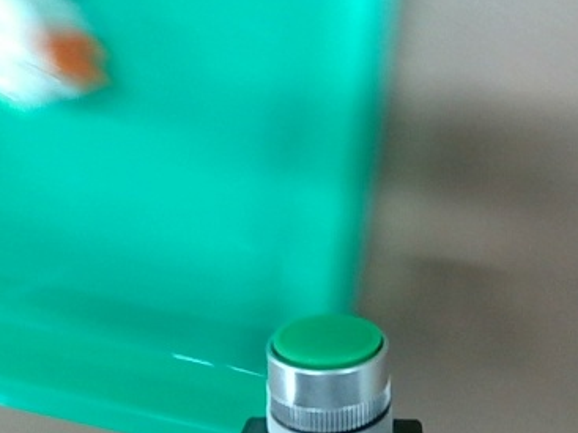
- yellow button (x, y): No yellow button in view.
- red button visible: No.
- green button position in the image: column 323, row 383
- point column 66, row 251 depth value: 30 centimeters.
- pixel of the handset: Not found.
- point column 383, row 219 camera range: 24 centimeters.
